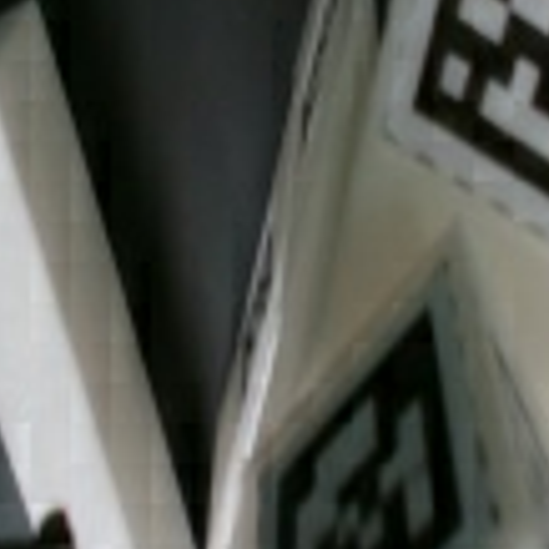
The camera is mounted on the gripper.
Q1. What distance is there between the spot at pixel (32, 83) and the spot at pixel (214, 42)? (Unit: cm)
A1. 4.1 cm.

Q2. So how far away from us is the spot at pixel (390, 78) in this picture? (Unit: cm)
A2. 8.6 cm.

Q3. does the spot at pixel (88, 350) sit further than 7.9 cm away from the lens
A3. Yes.

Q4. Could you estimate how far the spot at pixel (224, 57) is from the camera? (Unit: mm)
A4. 194 mm.

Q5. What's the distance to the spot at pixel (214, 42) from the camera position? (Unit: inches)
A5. 7.6 in.

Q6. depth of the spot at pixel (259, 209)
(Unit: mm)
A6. 204 mm.

